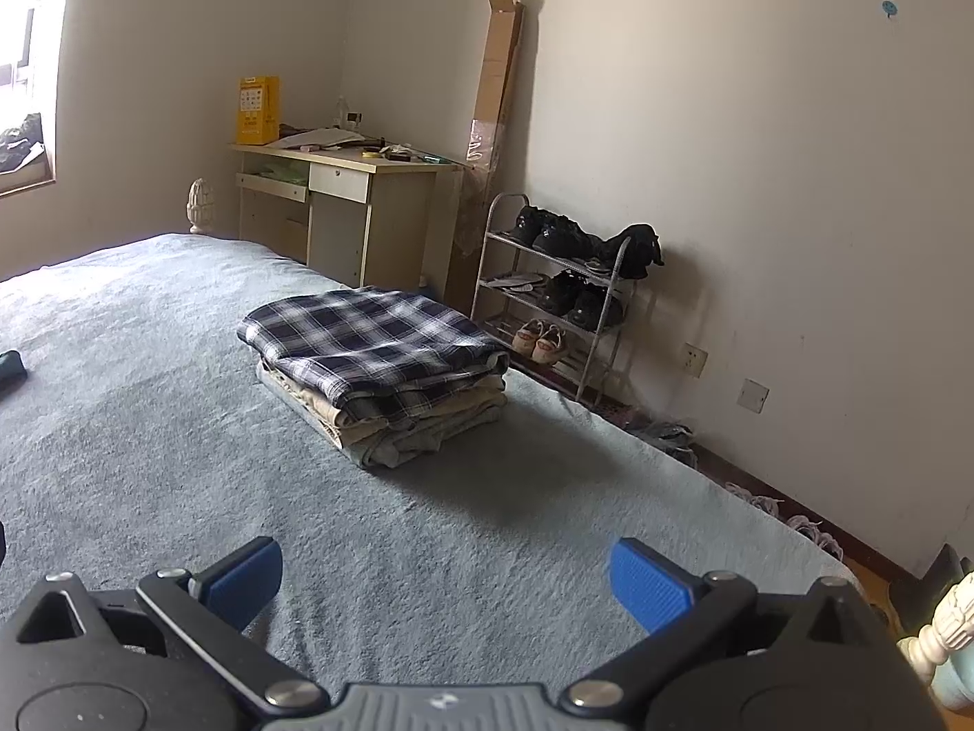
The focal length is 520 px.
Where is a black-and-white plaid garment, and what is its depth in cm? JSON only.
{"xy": [379, 353], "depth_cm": 54.2}
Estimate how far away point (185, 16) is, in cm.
115.3
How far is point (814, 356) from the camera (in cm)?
118.5
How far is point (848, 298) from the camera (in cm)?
106.1
